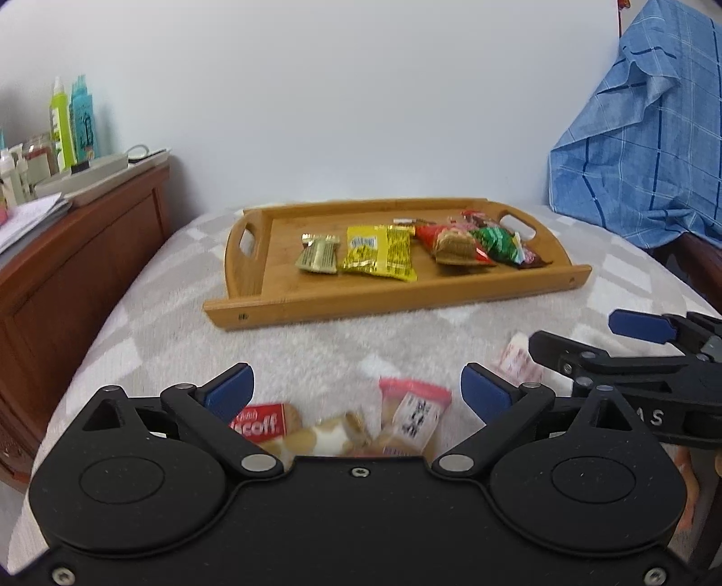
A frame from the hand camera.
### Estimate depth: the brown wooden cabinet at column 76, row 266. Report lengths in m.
0.280 m.

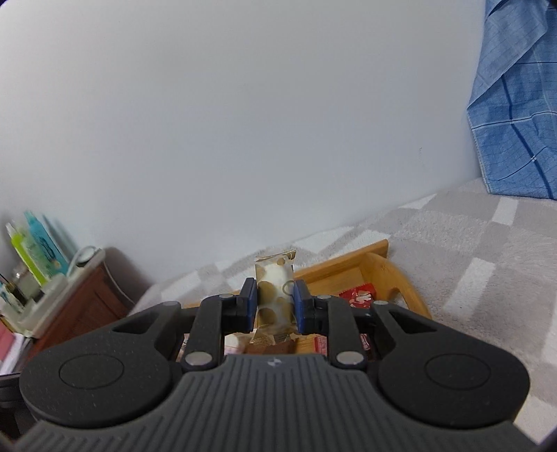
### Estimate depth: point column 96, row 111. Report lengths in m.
0.385 m.

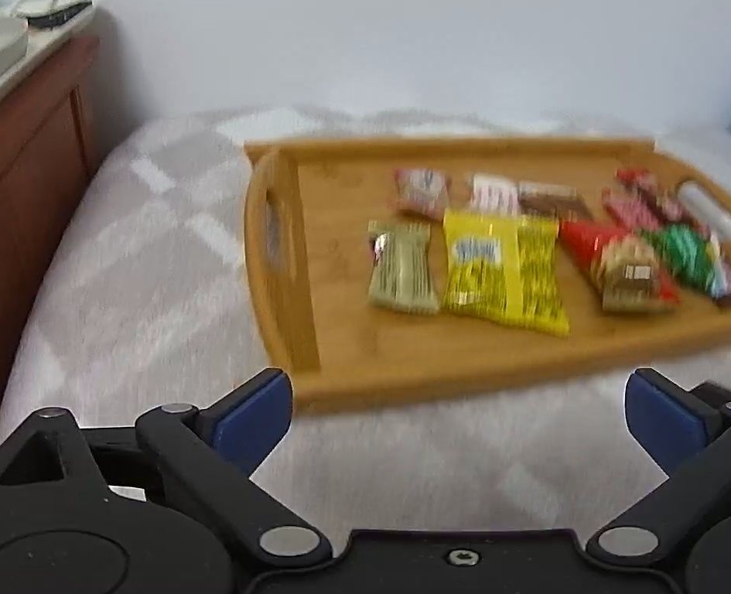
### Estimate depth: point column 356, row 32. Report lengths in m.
0.568 m.

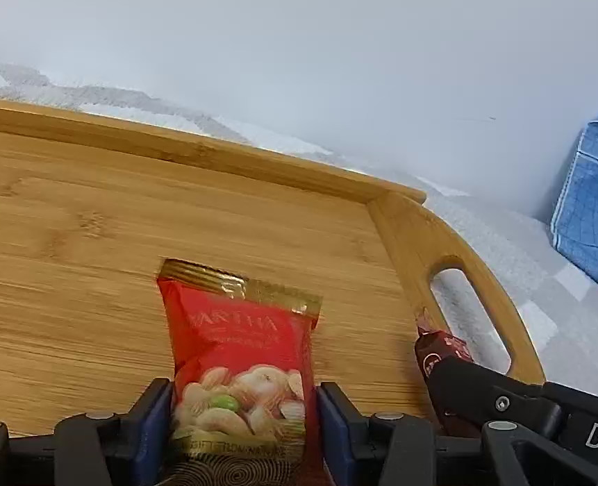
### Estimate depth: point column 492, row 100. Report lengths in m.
0.495 m.

